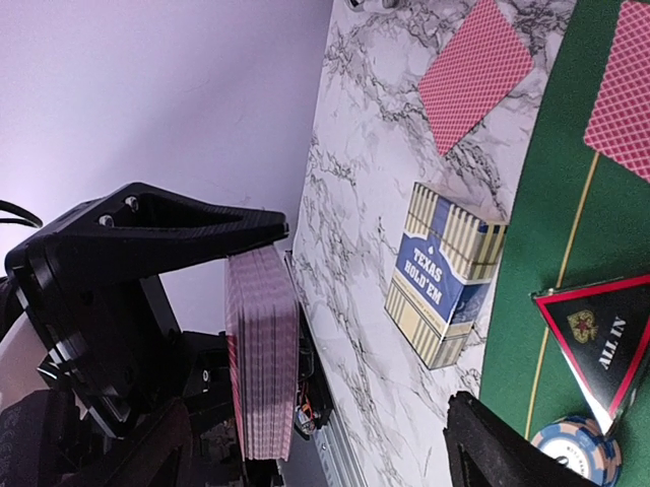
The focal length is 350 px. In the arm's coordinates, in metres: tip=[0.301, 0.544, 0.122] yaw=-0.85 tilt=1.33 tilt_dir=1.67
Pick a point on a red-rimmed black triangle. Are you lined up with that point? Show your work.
Red-rimmed black triangle: pixel (599, 322)
Going straight down, the gripper lands at: (320, 417)
Gap right in the picture ≈ 0.032 m
Gap up in the picture ≈ 0.021 m
Picture right, in the arm's axes = (cos(yaw), sin(yaw)) = (cos(-0.85), sin(-0.85)) = (0.660, -0.751)
Picture up, in the arm's axes = (-sin(yaw), cos(yaw)) = (0.751, 0.660)
Move = gap right * picture right + gap up * picture up = 0.032 * (0.660, -0.751) + 0.021 * (0.751, 0.660) = (0.037, -0.010) m
New position = tip + move = (0.301, 0.544) + (0.037, -0.010) = (0.338, 0.534) m
Length of the move = sqrt(0.037^2 + (-0.010)^2) = 0.038 m
Lined up (within 0.02 m)? 0.038 >= 0.02, so no
